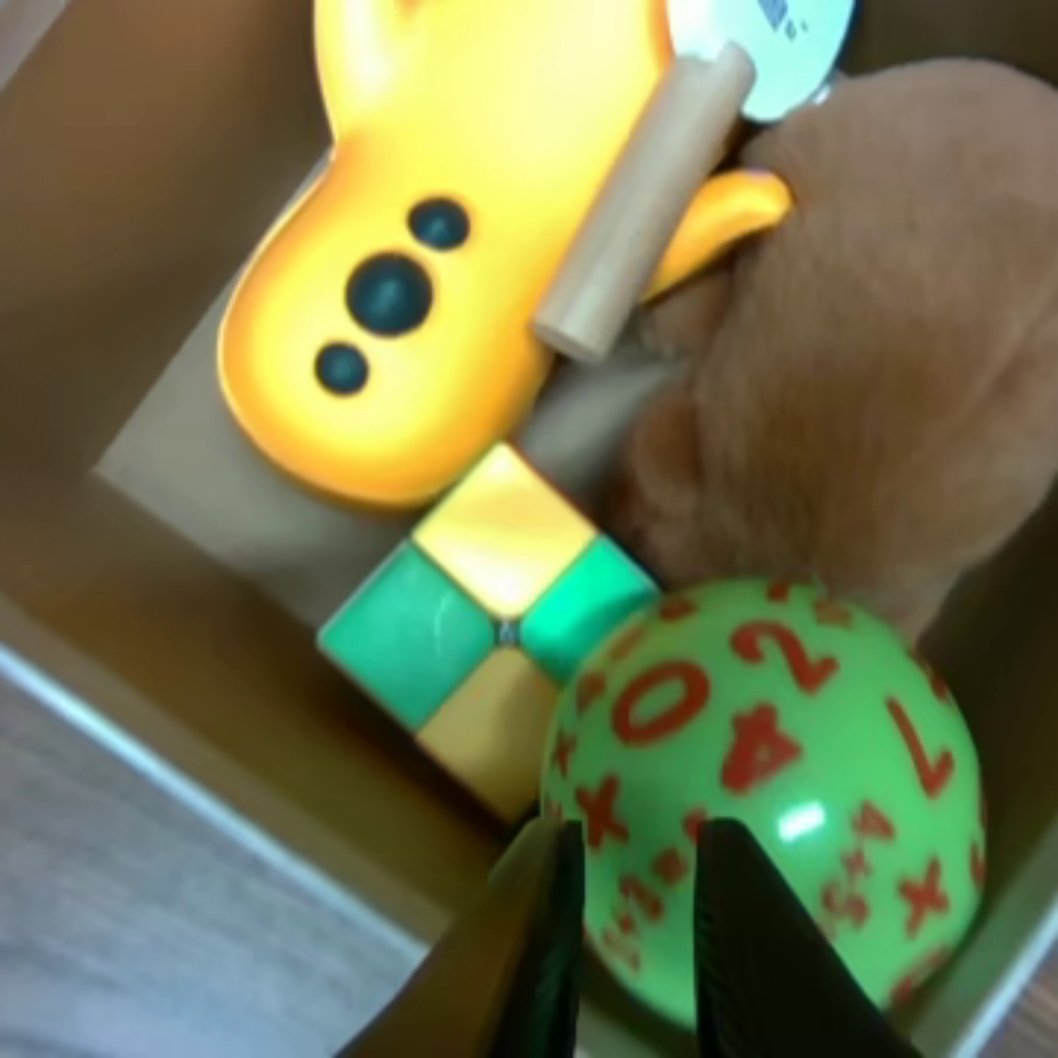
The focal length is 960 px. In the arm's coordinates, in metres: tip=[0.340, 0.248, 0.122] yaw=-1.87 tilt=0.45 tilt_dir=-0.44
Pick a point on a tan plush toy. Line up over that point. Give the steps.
Tan plush toy: at (906, 342)
Spot straight below the gripper: (606, 809)
Error right in the picture ≈ 0.044 m
Error up in the picture ≈ 0.063 m
Picture right, in the arm's axes = (cos(yaw), sin(yaw)) = (cos(-1.87), sin(-1.87)) = (-0.295, -0.956)
Picture up, in the arm's axes = (-sin(yaw), cos(yaw)) = (0.956, -0.295)
Move = error right · picture right + error up · picture up = 0.044 · (-0.295, -0.956) + 0.063 · (0.956, -0.295) = (0.047, -0.061) m
Goal = tip + move = (0.340, 0.248) + (0.047, -0.061) = (0.387, 0.187) m
Distance to move = √(0.047² + (-0.061)²) = 0.077 m
Lined up before moving (within 0.02 m)? 0.077 ≥ 0.02, so no
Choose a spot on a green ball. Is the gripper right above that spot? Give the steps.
Green ball: at (756, 709)
Spot straight below the gripper: (606, 809)
Error right in the picture ≈ 0.018 m
Error up in the picture ≈ 0.013 m
Picture right, in the arm's axes = (cos(yaw), sin(yaw)) = (cos(-1.87), sin(-1.87)) = (-0.295, -0.956)
Picture up, in the arm's axes = (-sin(yaw), cos(yaw)) = (0.956, -0.295)
Move = error right · picture right + error up · picture up = 0.018 · (-0.295, -0.956) + 0.013 · (0.956, -0.295) = (0.007, -0.021) m
Goal = tip + move = (0.340, 0.248) + (0.007, -0.021) = (0.347, 0.227) m
Distance to move = √(0.007² + (-0.021)²) = 0.022 m
Lined up (within 0.02 m)? 0.022 ≥ 0.02, so no
